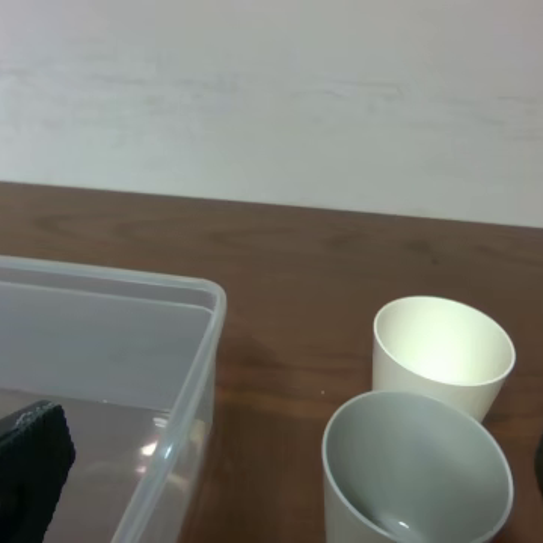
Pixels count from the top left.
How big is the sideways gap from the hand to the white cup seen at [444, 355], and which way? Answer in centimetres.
9.1 cm to the right

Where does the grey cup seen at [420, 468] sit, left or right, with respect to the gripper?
right

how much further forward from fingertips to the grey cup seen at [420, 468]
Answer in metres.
~0.107 m

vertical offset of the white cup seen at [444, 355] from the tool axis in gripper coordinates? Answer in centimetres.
10.4 cm down

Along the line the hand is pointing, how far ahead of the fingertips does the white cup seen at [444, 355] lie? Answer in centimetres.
~18.4 cm

